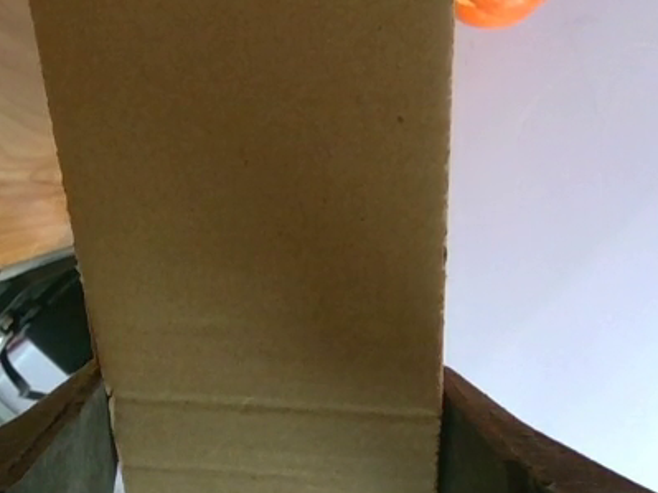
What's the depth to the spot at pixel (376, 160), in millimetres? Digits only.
101
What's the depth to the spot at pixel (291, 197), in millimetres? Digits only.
104
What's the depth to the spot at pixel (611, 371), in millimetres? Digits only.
919
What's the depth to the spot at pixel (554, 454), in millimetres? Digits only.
96
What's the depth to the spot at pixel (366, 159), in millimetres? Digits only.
101
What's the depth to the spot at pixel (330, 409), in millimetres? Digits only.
117
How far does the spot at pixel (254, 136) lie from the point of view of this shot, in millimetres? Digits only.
101
